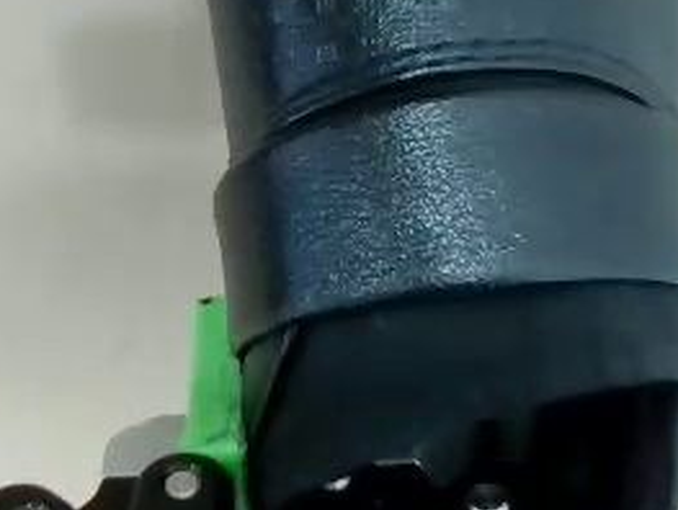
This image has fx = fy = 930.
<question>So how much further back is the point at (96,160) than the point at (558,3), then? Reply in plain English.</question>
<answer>Around 5.2 inches deeper.</answer>
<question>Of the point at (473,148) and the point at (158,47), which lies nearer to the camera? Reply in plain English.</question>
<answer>The point at (473,148) is closer.</answer>
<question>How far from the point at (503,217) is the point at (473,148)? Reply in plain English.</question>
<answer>approx 0.3 inches</answer>
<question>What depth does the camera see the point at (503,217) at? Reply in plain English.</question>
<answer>Estimated at 3.8 inches.</answer>
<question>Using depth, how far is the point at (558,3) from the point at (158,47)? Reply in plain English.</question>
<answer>About 5.4 inches.</answer>
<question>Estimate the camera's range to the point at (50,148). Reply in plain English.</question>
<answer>The camera is 9.2 inches from the point at (50,148).</answer>
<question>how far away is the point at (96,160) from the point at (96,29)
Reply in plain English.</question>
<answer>Around 1.4 inches.</answer>
